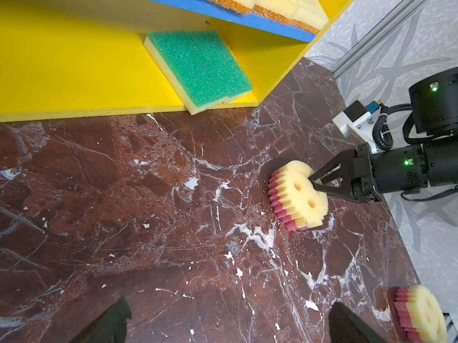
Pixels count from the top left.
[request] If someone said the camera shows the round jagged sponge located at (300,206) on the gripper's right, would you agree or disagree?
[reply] Agree.
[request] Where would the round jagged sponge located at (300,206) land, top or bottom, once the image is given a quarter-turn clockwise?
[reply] Bottom.
